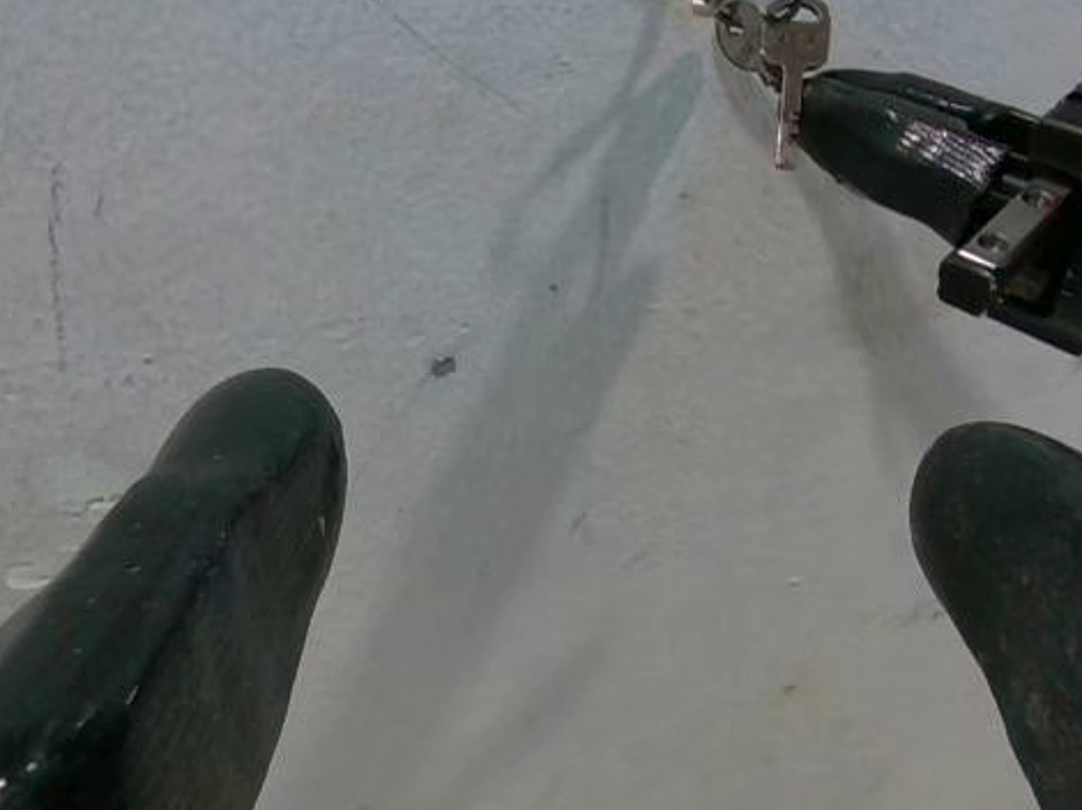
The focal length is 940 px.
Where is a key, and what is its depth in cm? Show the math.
Location: (797, 44)
Edge pixels: (781, 169), (797, 18)
Apparent span = √((797 - 781)² + (169 - 18)²) = 152 px
Actual span ≈ 4.4 cm
Distance from the camera = focal length · actual span / apparent span = 940 · 4.4 / 152 = 27.2 cm
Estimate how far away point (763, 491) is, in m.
0.347
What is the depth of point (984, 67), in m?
0.304
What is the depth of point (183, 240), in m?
0.244
